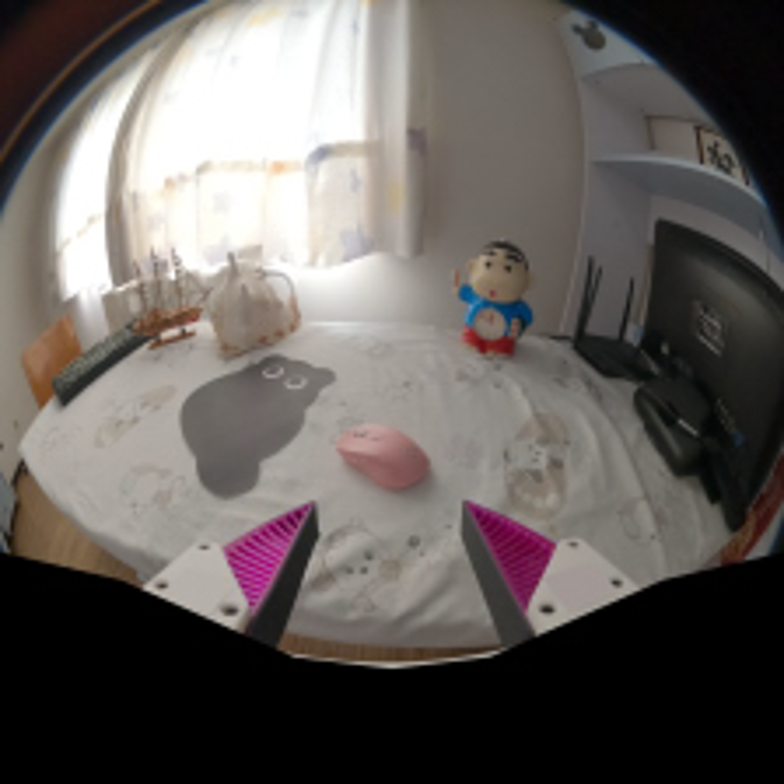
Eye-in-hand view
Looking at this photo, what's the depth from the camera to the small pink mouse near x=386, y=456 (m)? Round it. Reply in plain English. The small pink mouse near x=386, y=456 sits 0.32 m from the camera.
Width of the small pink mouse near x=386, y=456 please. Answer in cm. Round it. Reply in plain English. For the small pink mouse near x=386, y=456, the width is 6 cm.
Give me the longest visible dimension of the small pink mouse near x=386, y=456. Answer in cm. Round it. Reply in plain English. The length of the small pink mouse near x=386, y=456 is about 10 cm.
